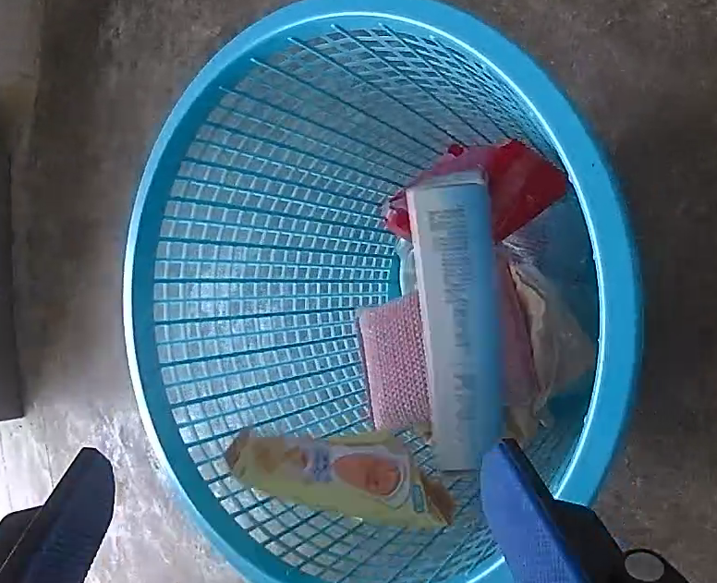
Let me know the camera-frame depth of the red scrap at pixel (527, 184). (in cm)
26.8 centimetres
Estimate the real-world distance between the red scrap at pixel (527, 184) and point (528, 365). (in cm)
9.9 centimetres
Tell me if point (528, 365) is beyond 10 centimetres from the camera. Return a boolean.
true
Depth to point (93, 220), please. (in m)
0.750 metres
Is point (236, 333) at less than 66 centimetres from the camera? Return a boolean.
true
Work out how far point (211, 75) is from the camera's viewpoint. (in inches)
9.3 inches
